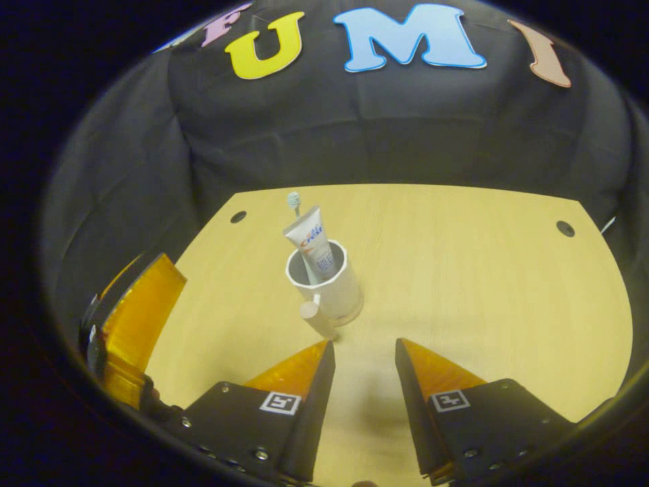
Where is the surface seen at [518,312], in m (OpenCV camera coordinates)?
(0.301, 0.127, 0.223)

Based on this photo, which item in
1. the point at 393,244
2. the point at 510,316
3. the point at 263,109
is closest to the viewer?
the point at 510,316

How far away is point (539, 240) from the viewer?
0.938ft

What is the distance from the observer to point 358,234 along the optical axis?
1.505ft

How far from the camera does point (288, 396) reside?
0.07 meters

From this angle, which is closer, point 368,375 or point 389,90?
point 368,375

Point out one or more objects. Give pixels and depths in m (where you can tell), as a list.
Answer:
- desktop [473,284]: 0.292 m
- handle [316,318]
- black cloth wall [405,128]: 0.429 m
- toothpaste [312,243]: 0.219 m
- toothbrush [294,201]
- cup [328,284]: 0.234 m

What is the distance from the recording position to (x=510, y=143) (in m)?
0.32

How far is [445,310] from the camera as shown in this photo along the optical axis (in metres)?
0.28

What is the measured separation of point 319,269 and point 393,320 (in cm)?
15.8

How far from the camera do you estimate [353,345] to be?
293 mm

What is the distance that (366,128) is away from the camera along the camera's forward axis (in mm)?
468

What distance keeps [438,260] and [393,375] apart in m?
0.24

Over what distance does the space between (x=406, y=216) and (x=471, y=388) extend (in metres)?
0.44

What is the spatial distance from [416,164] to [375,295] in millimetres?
395

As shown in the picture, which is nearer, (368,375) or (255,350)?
(368,375)

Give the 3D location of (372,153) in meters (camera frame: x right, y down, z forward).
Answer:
(0.118, -0.271, 0.519)

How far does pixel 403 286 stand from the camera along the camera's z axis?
1.110 feet
